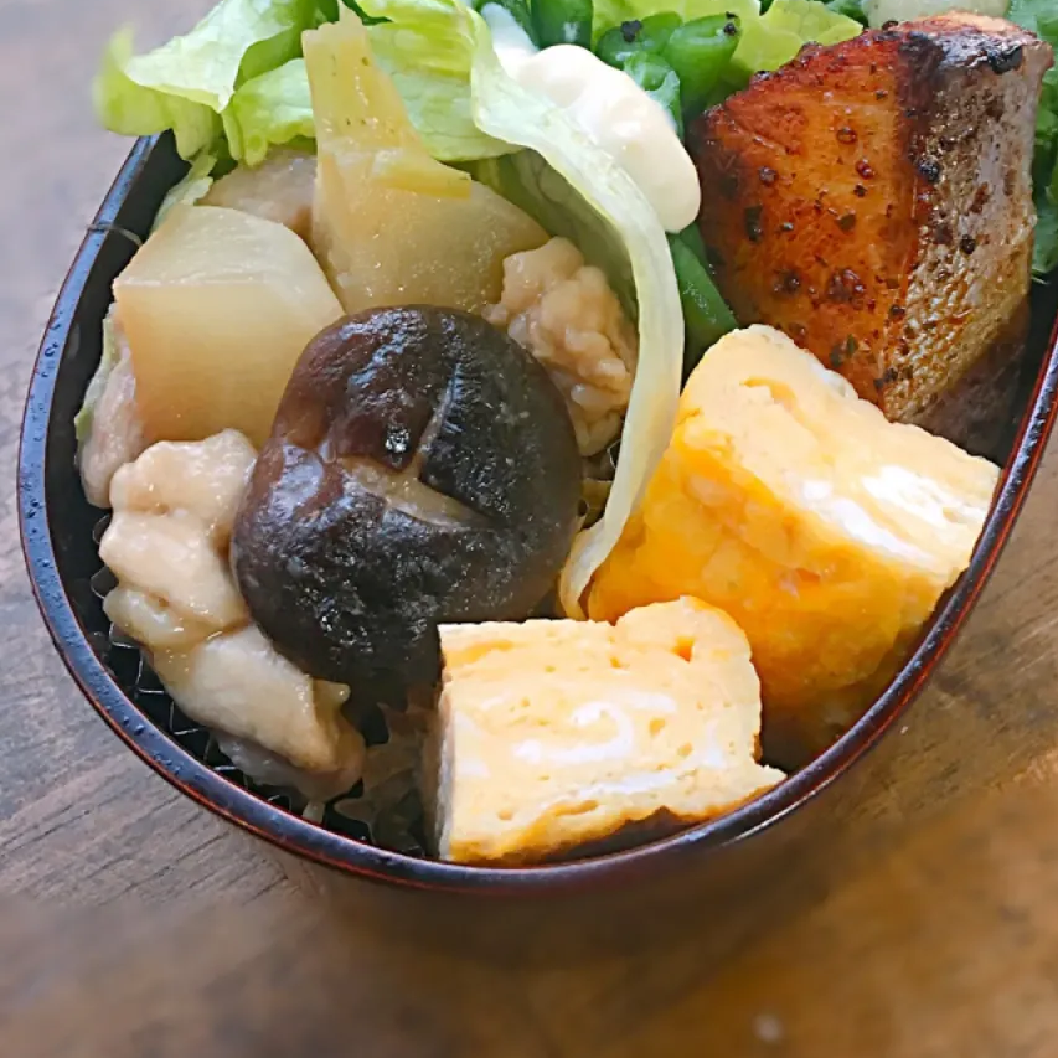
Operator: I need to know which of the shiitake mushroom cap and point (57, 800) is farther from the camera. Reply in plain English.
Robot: My answer is point (57, 800).
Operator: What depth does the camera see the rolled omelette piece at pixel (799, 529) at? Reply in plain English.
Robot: It's about 26.5 centimetres away.
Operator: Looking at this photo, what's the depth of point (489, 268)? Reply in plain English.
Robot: Point (489, 268) sits about 29.6 centimetres away.
